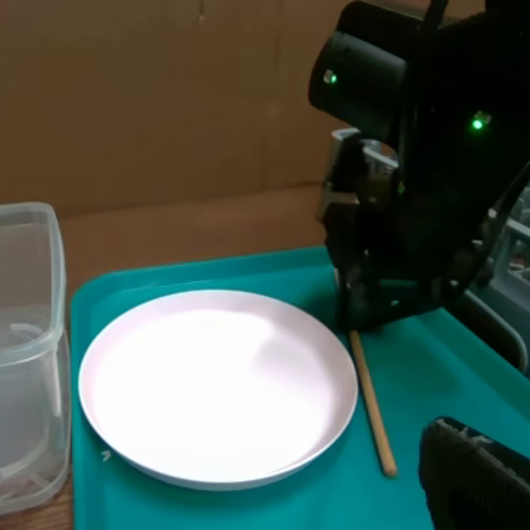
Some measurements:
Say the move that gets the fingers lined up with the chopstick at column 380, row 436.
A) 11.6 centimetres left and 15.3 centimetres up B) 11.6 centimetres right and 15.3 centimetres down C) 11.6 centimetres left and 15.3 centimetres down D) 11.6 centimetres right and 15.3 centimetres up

B) 11.6 centimetres right and 15.3 centimetres down

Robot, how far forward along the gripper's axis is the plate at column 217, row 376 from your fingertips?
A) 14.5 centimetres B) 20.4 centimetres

B) 20.4 centimetres

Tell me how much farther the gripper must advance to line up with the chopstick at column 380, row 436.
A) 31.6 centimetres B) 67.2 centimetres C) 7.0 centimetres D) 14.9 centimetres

D) 14.9 centimetres

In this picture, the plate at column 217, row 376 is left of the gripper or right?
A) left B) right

B) right

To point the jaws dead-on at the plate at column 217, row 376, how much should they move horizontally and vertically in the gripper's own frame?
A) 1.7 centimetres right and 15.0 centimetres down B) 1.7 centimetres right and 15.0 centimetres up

A) 1.7 centimetres right and 15.0 centimetres down

